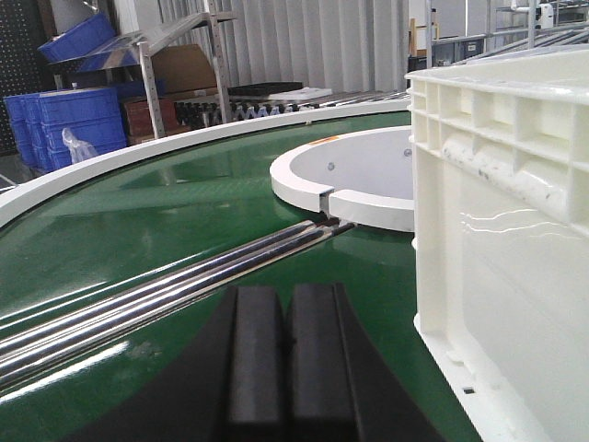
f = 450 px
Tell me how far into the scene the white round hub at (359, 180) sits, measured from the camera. 1.077 meters
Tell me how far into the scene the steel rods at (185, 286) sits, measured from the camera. 0.541 meters
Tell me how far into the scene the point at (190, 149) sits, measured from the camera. 1.370 meters
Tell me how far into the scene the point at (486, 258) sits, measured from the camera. 0.292 meters
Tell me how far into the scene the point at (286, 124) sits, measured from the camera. 1.597 meters
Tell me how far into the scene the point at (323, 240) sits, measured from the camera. 0.623 meters
